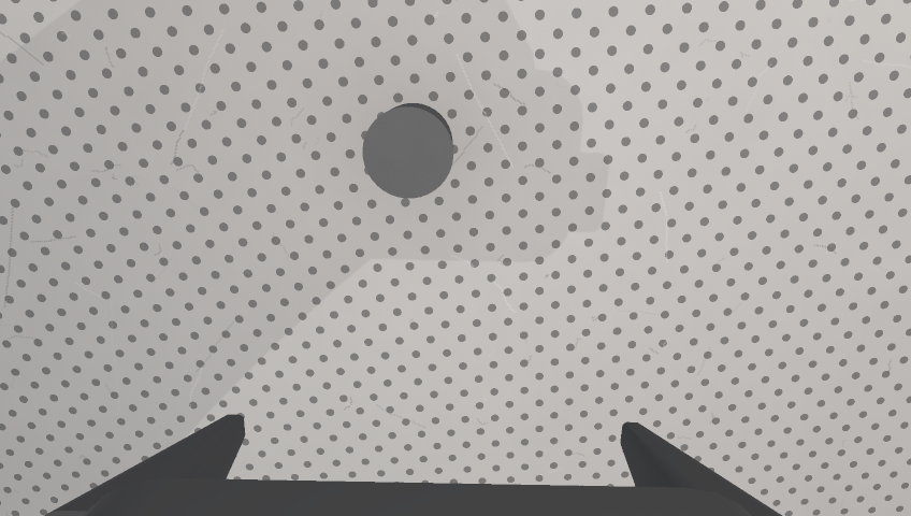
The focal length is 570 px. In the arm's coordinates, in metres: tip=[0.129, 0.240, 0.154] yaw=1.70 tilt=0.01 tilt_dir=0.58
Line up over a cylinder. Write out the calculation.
Cylinder: at (408, 151)
Where the gripper would land: (440, 270)
Offset right in the image ≈ -0.012 m
Offset up in the image ≈ 0.060 m
Image right, in the arm's axes = (cos(yaw), sin(yaw)) = (cos(1.70), sin(1.70)) = (-0.129, 0.992)
Image up, in the arm's axes = (-sin(yaw), cos(yaw)) = (-0.992, -0.129)
Move = offset right × image right + offset up × image up = -0.012 × (-0.129, 0.992) + 0.060 × (-0.992, -0.129) = (-0.058, -0.020) m
Target = tip + move = (0.129, 0.240) + (-0.058, -0.020) = (0.071, 0.220) m
Distance to move = √((-0.058)² + (-0.020)²) = 0.061 m
Lined up already (within 0.02 m)? 0.061 ≥ 0.02, so no
